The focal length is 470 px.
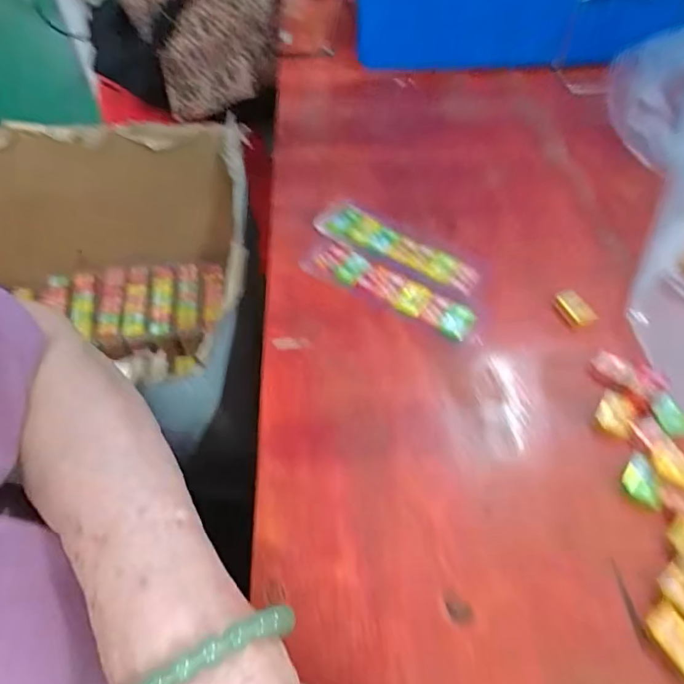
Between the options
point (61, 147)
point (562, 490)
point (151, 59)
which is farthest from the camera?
point (151, 59)

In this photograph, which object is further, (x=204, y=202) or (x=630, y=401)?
(x=204, y=202)

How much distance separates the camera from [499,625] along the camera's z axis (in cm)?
22.3

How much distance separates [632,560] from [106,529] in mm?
245

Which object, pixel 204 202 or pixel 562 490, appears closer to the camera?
pixel 562 490

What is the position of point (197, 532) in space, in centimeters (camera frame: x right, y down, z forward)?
(-6.3, 8.3, 20.6)

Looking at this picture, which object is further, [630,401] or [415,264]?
[415,264]

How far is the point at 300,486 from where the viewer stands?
0.262m

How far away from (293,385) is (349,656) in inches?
5.81

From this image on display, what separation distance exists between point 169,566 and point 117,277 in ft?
2.054

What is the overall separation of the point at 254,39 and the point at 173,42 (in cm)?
12.8

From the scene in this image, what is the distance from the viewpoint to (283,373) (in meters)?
0.307

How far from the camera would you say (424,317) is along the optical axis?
1.066 feet

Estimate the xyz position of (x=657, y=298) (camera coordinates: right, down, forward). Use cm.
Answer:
(21.8, -3.0, 32.8)

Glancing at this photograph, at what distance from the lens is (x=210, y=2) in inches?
28.22

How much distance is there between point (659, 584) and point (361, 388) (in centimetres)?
17.9

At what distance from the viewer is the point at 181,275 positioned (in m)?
0.727

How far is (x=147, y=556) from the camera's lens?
0.616 ft

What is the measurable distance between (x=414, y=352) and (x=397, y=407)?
4.2cm

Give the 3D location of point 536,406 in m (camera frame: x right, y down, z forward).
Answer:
(0.120, 0.040, 0.292)

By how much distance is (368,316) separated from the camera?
328 mm

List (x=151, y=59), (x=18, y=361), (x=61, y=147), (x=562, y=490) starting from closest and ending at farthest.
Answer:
(x=18, y=361), (x=562, y=490), (x=61, y=147), (x=151, y=59)

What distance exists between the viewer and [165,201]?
0.640 meters
